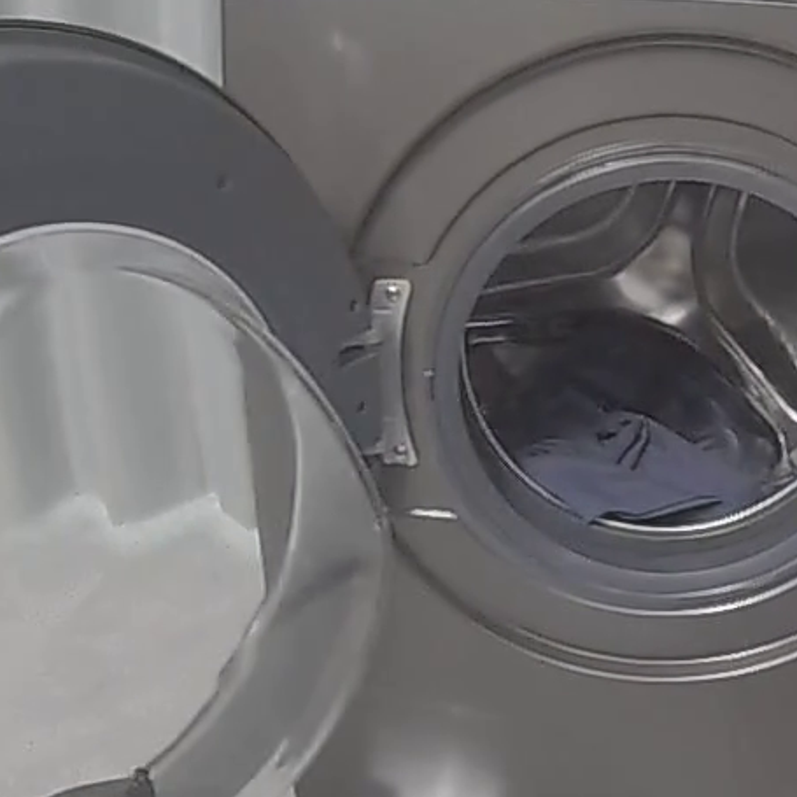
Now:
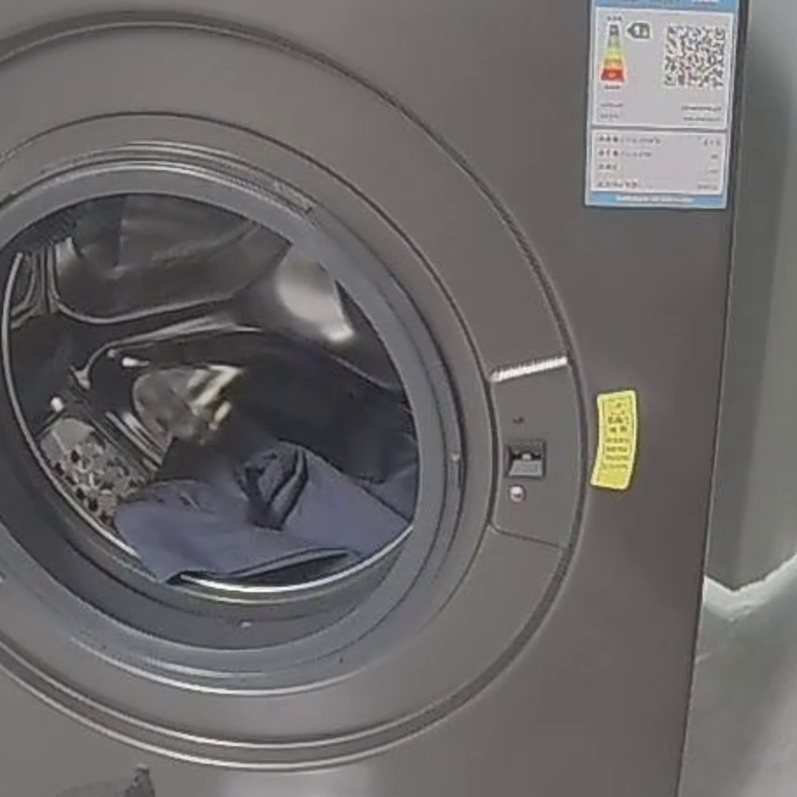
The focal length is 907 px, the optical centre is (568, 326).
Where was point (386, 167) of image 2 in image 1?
out of view
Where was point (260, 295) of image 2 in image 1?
[606, 281]
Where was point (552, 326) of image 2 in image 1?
out of view
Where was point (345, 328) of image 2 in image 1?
[679, 312]
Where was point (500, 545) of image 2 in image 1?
out of view
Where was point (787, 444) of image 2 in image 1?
out of view
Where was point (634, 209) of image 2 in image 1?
out of view
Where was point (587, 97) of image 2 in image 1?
out of view
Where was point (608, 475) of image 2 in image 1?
out of view
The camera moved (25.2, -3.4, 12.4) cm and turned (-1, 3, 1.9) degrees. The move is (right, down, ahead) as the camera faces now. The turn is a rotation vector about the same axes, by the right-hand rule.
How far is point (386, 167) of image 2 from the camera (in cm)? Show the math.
In image 1: out of view, so can't triangulate
Depth ≈ 42.2 cm
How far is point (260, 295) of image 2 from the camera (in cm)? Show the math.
In image 1: (606, 281)
Lens distortion: too large to triangulate
Depth ≈ 75.1 cm
